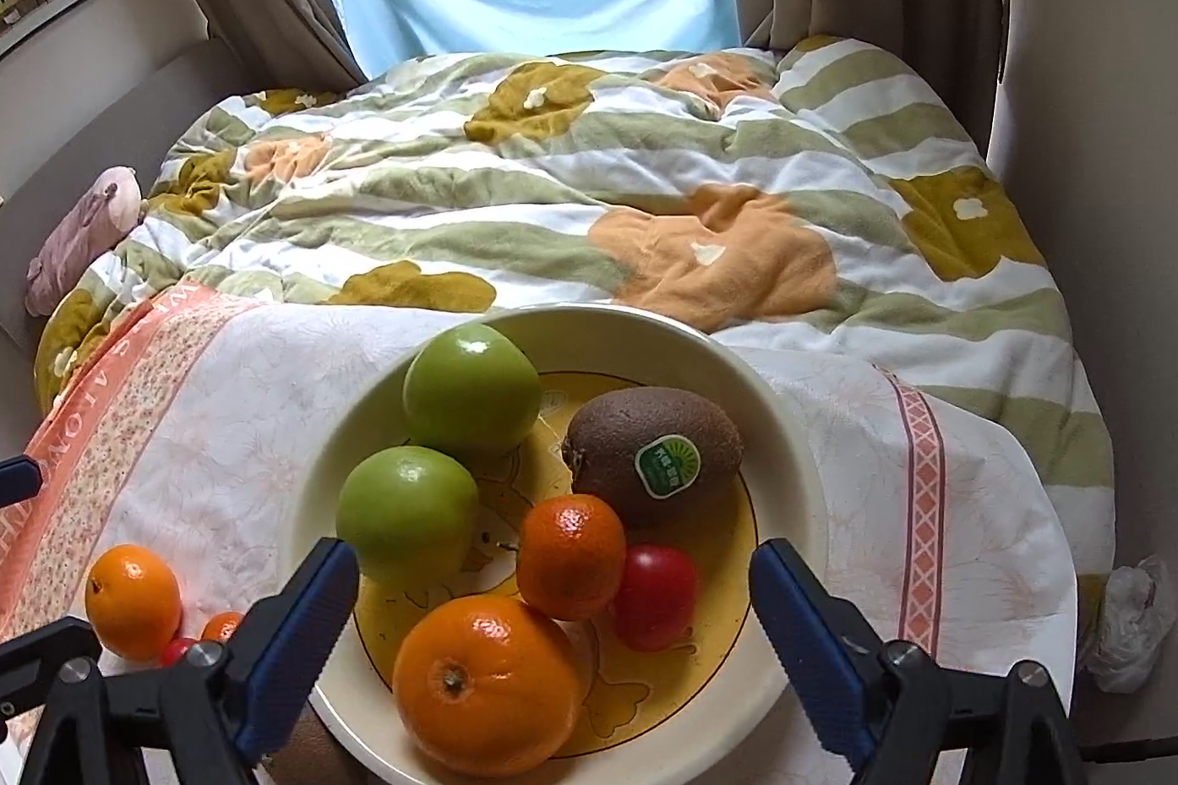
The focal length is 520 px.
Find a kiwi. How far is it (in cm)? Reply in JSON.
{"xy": [650, 450], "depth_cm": 16.0}
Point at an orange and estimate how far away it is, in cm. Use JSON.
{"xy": [490, 694], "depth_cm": 12.2}
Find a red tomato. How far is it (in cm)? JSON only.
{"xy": [655, 602], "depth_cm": 14.8}
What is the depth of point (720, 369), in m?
0.191
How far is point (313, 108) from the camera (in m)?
1.133
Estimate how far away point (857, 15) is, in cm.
63.8
